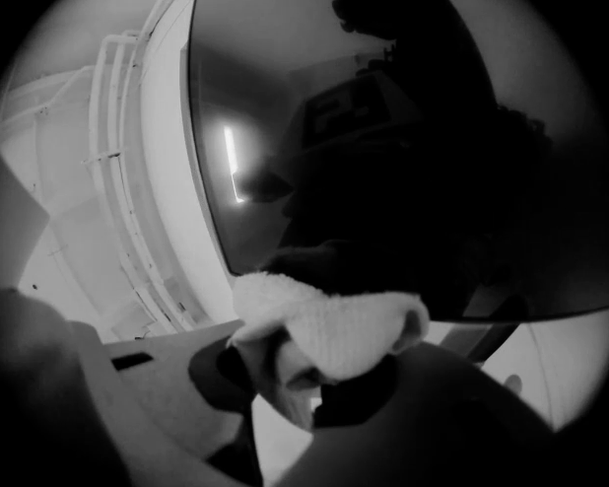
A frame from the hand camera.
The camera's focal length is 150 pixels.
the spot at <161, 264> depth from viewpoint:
48.7 inches
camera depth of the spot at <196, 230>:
23.8 inches
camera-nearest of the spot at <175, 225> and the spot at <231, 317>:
the spot at <175, 225>
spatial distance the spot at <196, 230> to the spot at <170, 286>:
56.7 inches
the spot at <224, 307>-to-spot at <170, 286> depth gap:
18.3 inches
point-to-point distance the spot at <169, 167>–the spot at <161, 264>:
51.1 inches
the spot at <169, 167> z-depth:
21.3 inches
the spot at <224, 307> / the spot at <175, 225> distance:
25.1 inches
